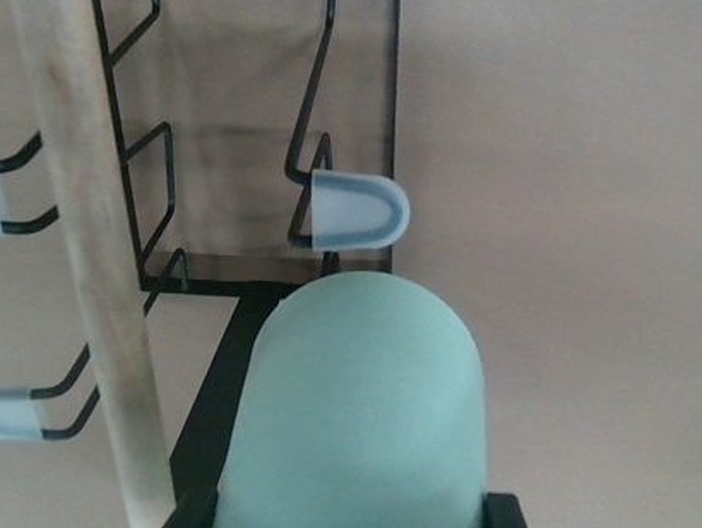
Distance of the mint green cup near (345, 434) relative to the spot at pixel (74, 60)? Answer 'unknown' if you can't see it.
0.090 m
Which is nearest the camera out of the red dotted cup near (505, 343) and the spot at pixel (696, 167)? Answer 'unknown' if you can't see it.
unknown
